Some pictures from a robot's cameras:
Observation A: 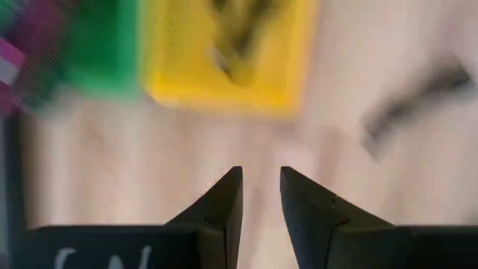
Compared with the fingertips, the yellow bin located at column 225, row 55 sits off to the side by 2.5 centimetres to the left.
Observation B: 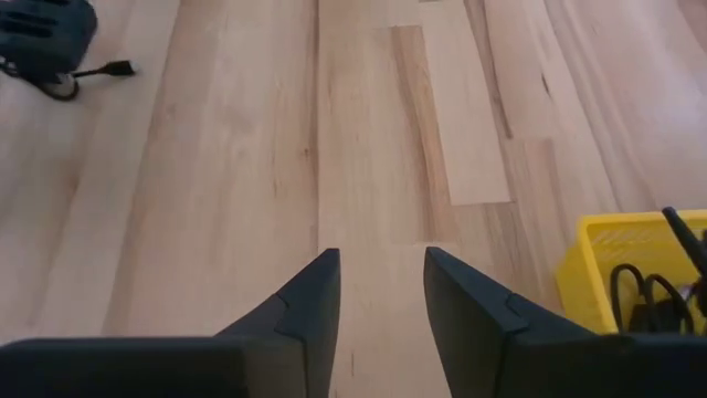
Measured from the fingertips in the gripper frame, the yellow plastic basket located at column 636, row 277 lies 16.1 centimetres to the right, 6.2 centimetres down and 8.9 centimetres forward.
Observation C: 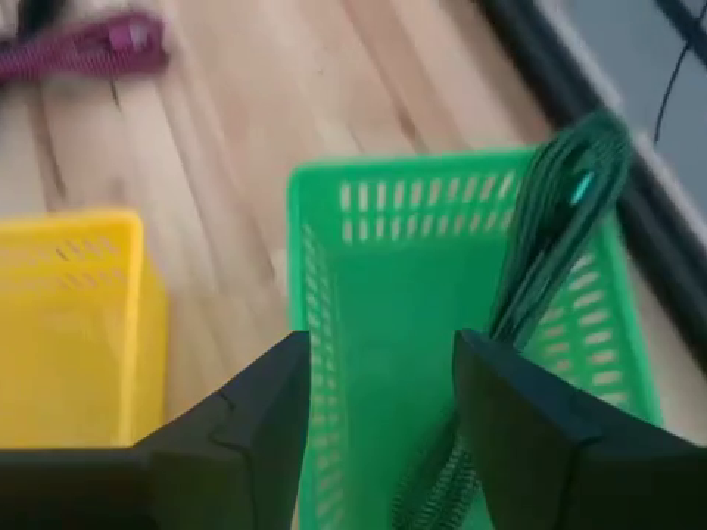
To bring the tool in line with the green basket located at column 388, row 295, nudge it right.
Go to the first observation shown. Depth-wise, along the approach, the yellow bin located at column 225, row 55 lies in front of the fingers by 13.8 centimetres.
